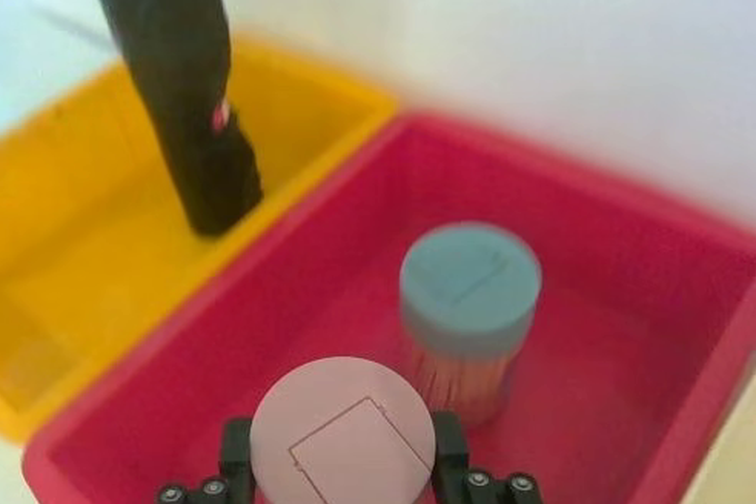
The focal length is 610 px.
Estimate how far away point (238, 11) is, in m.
0.381
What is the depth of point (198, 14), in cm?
24.9
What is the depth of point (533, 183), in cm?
27.1
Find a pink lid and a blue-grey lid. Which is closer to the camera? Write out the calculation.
Pink lid: at (341, 431), depth ≈ 16.4 cm
Blue-grey lid: at (472, 277), depth ≈ 21.2 cm
Compare the depths: 16.4 < 21.2
Answer: pink lid
